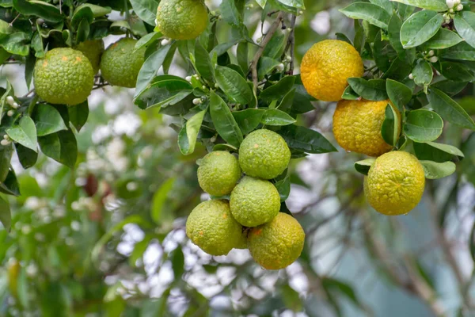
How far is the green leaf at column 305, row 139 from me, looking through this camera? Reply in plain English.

Estimated at 106.4 cm.

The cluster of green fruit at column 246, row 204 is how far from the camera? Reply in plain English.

Close to 95.5 cm.

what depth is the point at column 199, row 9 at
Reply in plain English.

Its depth is about 102.9 cm.

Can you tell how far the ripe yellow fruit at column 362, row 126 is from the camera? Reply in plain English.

I'd estimate 101.0 cm.

